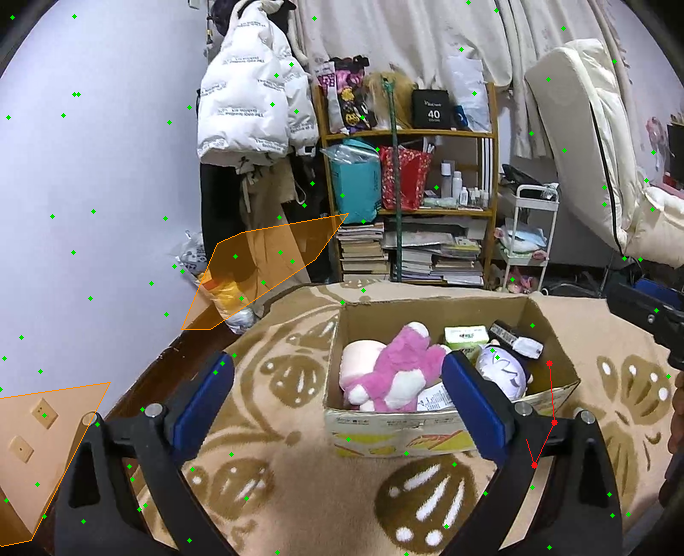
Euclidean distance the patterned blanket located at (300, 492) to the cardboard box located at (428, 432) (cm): 15.1
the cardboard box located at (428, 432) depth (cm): 18.8
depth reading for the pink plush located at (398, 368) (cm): 21.7
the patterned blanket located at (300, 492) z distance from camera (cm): 20.8
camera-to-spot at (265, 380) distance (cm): 36.4
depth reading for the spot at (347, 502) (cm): 19.5
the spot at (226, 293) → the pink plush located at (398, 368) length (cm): 95.8
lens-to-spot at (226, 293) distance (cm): 102.6
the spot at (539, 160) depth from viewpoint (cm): 89.0
